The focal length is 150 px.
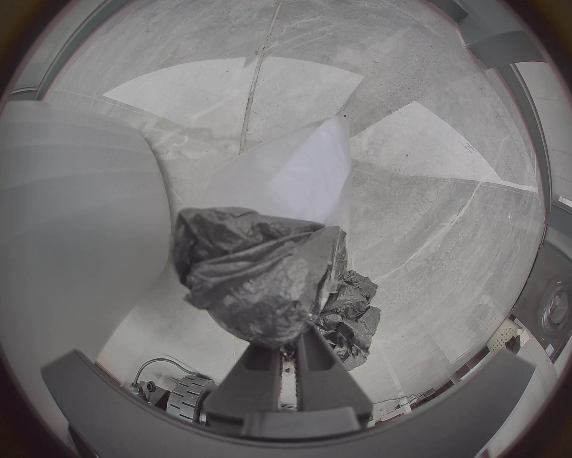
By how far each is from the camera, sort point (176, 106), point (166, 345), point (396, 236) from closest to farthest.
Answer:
point (176, 106) → point (396, 236) → point (166, 345)

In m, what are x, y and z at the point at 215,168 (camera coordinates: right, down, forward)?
(-0.053, -0.048, 0.109)

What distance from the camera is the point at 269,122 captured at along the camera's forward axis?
99mm

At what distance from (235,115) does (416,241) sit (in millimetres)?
200

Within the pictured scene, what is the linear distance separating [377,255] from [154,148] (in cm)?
22.7

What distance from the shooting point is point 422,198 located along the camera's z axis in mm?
115

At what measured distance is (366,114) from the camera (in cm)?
9.5

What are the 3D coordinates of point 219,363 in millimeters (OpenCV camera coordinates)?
(-113, 229, 203)

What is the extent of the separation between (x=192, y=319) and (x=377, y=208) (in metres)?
0.245

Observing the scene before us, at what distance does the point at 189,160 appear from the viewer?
0.107 metres

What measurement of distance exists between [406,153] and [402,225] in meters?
0.065

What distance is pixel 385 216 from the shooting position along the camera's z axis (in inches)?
4.81

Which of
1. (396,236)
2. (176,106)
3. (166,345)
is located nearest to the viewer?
(176,106)

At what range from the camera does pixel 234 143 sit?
10.4 cm

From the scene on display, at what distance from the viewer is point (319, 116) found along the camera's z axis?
0.097 meters

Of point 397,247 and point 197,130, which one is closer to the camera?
point 197,130

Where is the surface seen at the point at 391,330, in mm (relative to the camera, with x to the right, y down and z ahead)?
(157, 148, 175)

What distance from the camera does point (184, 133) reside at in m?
0.099

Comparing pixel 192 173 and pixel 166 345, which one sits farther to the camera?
pixel 166 345

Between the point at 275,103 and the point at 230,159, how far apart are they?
0.176 feet

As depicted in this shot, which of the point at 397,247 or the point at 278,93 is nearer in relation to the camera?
the point at 278,93

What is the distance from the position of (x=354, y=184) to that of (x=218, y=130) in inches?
4.48

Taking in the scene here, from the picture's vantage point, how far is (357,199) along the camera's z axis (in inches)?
4.64
